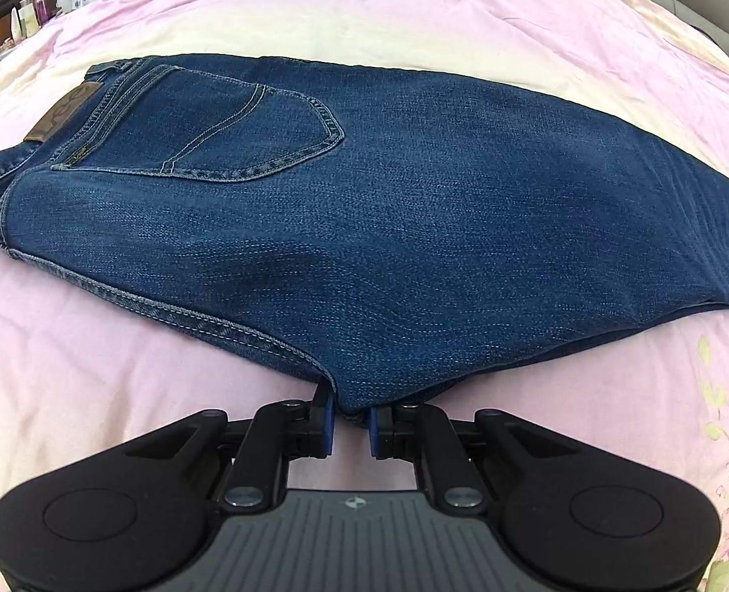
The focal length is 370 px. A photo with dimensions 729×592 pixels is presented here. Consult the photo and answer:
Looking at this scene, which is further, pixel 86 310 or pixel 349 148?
pixel 349 148

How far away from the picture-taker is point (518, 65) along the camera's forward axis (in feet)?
1.130

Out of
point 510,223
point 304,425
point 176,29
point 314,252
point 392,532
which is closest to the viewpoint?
point 392,532

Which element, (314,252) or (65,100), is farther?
(65,100)

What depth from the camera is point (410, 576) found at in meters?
0.042

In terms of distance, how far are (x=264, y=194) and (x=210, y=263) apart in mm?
45

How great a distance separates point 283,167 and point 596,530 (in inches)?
7.50

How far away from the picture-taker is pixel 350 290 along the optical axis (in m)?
0.144

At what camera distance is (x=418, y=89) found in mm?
233

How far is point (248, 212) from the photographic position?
0.161m

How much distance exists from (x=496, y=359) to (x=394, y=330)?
0.041 m

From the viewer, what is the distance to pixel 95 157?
180 mm

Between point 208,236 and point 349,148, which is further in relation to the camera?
point 349,148

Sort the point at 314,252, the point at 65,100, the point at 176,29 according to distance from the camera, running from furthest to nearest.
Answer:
1. the point at 176,29
2. the point at 65,100
3. the point at 314,252

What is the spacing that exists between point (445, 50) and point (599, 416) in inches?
14.94

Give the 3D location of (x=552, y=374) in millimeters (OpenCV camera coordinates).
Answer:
(90, 37, 159)

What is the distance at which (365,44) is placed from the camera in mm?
326

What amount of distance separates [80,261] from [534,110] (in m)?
0.306

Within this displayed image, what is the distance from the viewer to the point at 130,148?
18.4 cm

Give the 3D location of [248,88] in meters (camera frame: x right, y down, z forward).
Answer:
(-0.079, -0.145, 0.221)

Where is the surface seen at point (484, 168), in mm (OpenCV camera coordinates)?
(67, -71, 192)

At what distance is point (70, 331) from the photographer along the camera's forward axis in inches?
5.68

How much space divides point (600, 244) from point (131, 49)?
516 mm
